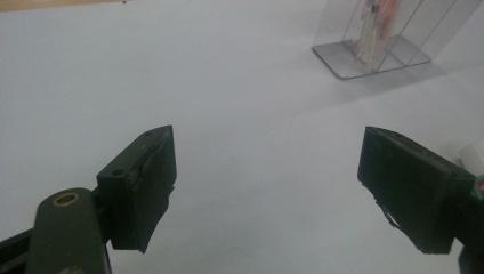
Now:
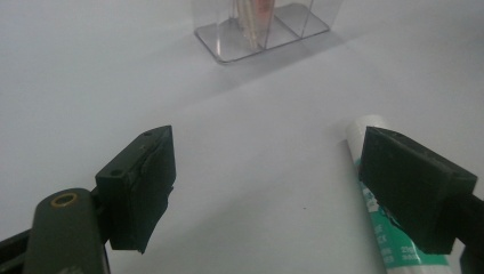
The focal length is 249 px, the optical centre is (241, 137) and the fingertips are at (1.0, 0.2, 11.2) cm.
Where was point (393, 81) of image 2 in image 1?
out of view
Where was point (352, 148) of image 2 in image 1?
[467, 167]
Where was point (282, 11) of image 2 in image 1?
[392, 42]
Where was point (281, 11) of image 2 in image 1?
[391, 42]
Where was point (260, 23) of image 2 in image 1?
[378, 49]
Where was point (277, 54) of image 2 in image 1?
[386, 77]
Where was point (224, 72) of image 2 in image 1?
[342, 87]
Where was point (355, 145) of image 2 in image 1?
[472, 165]
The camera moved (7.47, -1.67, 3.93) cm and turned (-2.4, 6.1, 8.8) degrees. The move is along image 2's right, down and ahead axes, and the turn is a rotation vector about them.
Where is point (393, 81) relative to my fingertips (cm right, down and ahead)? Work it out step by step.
Same point in image 1: out of view, so can't triangulate
Estimated depth ≈ 21.0 cm
Right of the camera = (x - centre x) · depth / focal length = (393 - 241) · 21.0 / 249 = 12.8 cm
Down from the camera = (y - centre y) · depth / focal length = (81 - 137) · 21.0 / 249 = -4.7 cm
From the fingertips = (right, down, depth) - fingertips = (12.8, -4.7, 21.0) - (1.0, 0.2, 11.2) = (11.8, -4.9, 9.8) cm
Between the fingers? no
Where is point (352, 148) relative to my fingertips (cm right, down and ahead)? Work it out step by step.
Same point in image 1: (467, 167)
Lens distortion: small
Corrected for the turn = (467, 167) rotated by (2.4, -6.1, -8.8) degrees = (424, 124)
Shift in x = 424 - 352 = 72 px
Pixels from centre = 424 - 241 = 183 px
Depth = (focal length · move right - pixels from centre · move ahead) / shift = (249 · 7.47 - 183 · 3.93) / 72 = (1860.03 - 719.19) / 72 = 1140.84 / 72 = 15.8 cm
Right of the camera = (x - centre x) · depth / focal length = (352 - 241) · 15.8 / 249 = 7.0 cm
Down from the camera = (y - centre y) · depth / focal length = (148 - 137) · 15.8 / 249 = 0.7 cm
From the fingertips = (right, down, depth) - fingertips = (7.0, 0.7, 15.8) - (1.0, 0.2, 11.2) = (6.0, 0.5, 4.6) cm
Between the fingers? no
